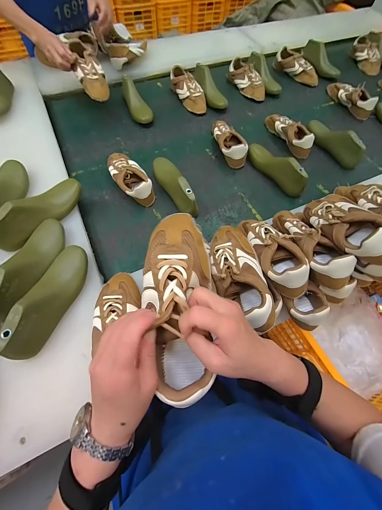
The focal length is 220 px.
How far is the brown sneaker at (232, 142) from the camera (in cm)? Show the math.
Edges: (218, 120), (242, 167)
True size across the line of sight ≈ 18.2 cm
Apparent size = √((242 - 218)² + (167 - 120)²) = 53 px
Distance from the camera = focal length × true size / apparent size = 220 × 18.2 / 53 = 75.5 cm
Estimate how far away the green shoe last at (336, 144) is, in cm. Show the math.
Edges: (310, 120), (359, 163)
True size across the line of sight ≈ 22.5 cm
Apparent size = √((359 - 310)² + (163 - 120)²) = 65 px
Distance from the camera = focal length × true size / apparent size = 220 × 22.5 / 65 = 76.2 cm
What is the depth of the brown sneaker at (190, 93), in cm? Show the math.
Edges: (172, 66), (205, 113)
True size across the line of sight ≈ 22.6 cm
Apparent size = √((205 - 172)² + (113 - 66)²) = 57 px
Distance from the camera = focal length × true size / apparent size = 220 × 22.6 / 57 = 87.2 cm
